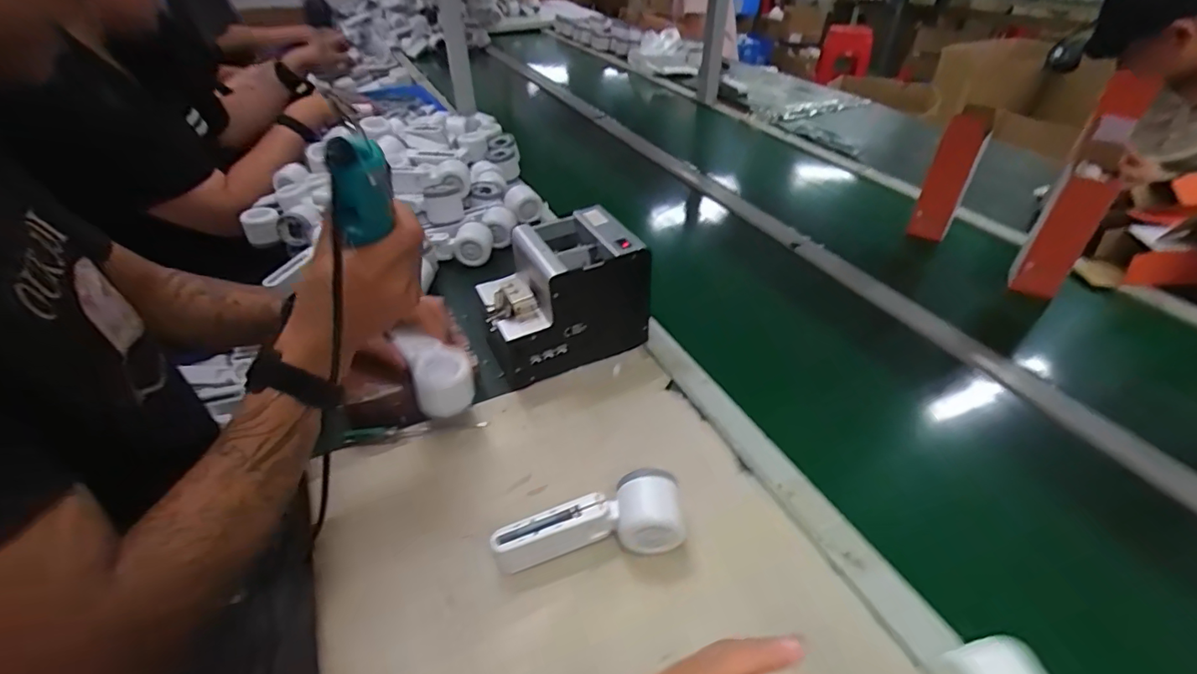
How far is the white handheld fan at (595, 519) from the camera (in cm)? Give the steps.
Endpoints: (490, 539), (682, 513)
Physical size ≈ 17.4 cm
Size in the image = √((682 - 490)² + (539 - 513)²) = 194 px
Focal length ≈ 530 px
Depth = focal length × physical size / size in the image = 530 × 17.4 / 194 = 47.5 cm
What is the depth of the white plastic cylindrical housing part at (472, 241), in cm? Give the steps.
Endpoints: (472, 221), (472, 267)
Physical size ≈ 7.4 cm
Size in the image = 267 - 221 = 46 px
Depth = focal length × physical size / size in the image = 530 × 7.4 / 46 = 85.3 cm
